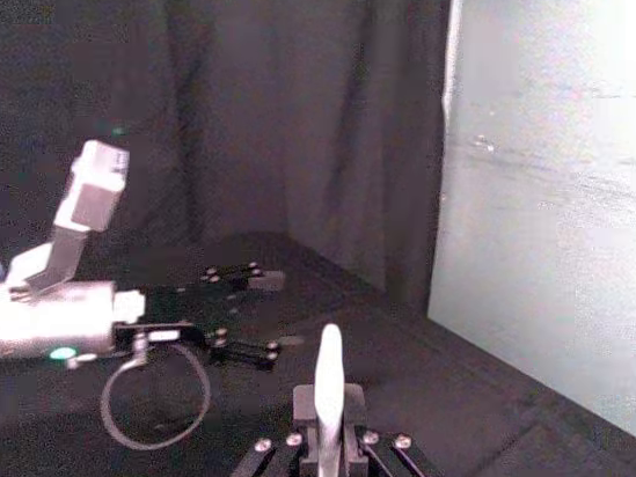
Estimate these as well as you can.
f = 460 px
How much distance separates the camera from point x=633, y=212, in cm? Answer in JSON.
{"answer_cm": 66.7}
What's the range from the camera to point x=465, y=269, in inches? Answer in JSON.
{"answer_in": 36.4}
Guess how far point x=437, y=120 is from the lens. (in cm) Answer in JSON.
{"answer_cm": 86.2}
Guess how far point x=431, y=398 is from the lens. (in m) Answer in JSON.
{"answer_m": 0.466}
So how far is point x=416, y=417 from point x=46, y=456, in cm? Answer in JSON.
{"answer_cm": 33.2}
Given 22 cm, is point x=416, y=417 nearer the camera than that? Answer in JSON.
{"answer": false}
